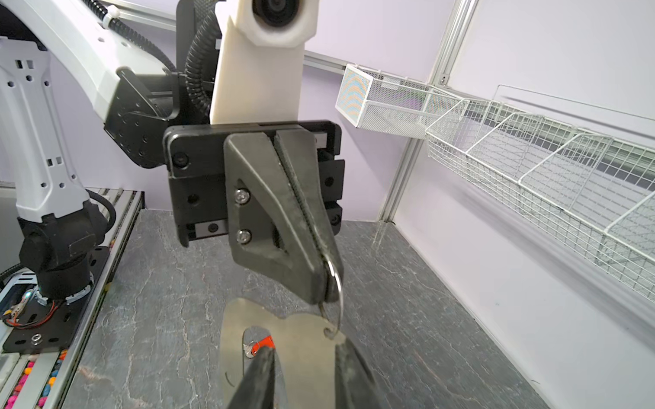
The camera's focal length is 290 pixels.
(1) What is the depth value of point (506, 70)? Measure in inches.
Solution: 25.7 in
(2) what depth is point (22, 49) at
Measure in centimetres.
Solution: 28.2 cm
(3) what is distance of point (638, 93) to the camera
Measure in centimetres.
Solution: 46.9 cm
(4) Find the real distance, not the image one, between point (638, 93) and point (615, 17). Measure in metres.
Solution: 0.130 m
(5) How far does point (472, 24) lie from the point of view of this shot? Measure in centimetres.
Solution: 73.9 cm
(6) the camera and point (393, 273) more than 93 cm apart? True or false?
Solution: False
